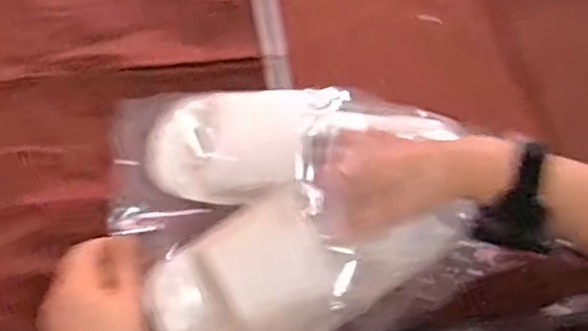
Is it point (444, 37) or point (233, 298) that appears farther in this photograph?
point (444, 37)

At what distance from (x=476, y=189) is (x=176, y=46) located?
0.357 metres

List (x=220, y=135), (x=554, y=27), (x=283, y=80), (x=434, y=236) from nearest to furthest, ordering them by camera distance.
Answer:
(x=434, y=236), (x=220, y=135), (x=283, y=80), (x=554, y=27)

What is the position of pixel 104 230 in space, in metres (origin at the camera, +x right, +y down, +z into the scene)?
(-0.160, 0.055, 0.523)

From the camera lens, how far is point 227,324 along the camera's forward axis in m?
0.474

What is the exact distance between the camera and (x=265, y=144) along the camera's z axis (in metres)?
0.542

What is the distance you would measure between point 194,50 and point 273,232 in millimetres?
258

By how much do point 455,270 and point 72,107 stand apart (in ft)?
1.247

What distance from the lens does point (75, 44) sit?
2.143ft

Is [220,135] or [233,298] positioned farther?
[220,135]

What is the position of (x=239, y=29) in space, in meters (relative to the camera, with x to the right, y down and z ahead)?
(-0.058, -0.141, 0.666)

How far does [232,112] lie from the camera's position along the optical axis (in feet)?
1.824

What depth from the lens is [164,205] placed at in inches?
21.09

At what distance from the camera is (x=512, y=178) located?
0.444m

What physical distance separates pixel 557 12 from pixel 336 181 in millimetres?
365

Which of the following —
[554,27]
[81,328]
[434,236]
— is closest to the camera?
[81,328]

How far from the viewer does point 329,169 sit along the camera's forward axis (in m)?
0.494

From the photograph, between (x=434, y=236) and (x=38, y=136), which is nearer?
(x=434, y=236)

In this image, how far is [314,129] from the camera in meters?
0.538

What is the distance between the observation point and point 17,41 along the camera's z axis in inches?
25.27

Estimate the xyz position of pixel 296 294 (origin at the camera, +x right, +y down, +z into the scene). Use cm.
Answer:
(0.1, 10.0, 47.9)

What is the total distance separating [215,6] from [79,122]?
0.643 feet

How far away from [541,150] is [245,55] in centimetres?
31.5
